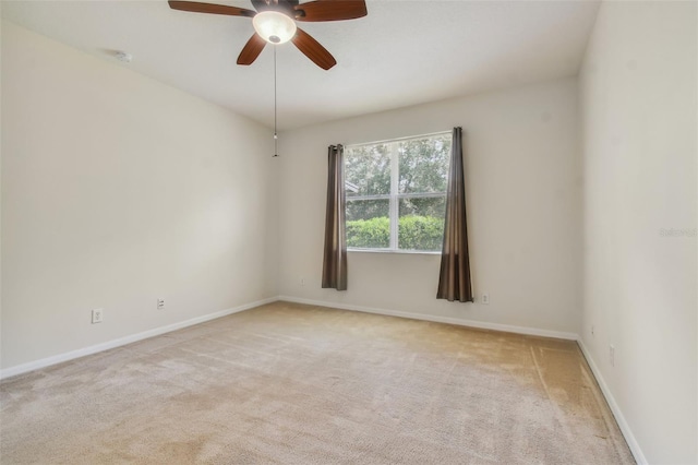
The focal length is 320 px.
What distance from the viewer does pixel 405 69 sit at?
3.18m

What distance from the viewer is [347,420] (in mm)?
1915

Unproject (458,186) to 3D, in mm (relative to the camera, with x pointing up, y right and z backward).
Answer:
(542, 1281, -3758)

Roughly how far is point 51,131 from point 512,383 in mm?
4220

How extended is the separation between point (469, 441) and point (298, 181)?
410 centimetres

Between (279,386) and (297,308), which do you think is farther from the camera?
(297,308)

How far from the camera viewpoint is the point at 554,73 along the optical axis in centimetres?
329

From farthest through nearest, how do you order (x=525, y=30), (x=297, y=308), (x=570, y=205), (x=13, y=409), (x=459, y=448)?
(x=297, y=308), (x=570, y=205), (x=525, y=30), (x=13, y=409), (x=459, y=448)

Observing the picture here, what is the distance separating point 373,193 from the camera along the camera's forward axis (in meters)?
4.50

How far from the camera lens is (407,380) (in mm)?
2445

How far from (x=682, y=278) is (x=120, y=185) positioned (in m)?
4.09

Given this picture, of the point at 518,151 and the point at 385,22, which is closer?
the point at 385,22

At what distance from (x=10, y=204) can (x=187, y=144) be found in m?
1.72

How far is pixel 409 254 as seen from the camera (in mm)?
4184

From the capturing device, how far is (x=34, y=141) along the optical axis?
2617 millimetres

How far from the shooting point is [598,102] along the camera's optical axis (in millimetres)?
2461

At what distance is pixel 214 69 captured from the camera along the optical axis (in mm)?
3209

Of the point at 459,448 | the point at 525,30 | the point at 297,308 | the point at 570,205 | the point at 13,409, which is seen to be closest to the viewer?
the point at 459,448

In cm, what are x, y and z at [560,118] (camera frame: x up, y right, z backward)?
(120, 222, -338)

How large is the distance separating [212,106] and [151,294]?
2.39m

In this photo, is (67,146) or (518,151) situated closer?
(67,146)

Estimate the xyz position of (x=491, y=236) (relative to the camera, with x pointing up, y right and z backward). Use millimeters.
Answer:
(-44, 1649, -3725)

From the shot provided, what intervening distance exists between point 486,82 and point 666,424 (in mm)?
3247
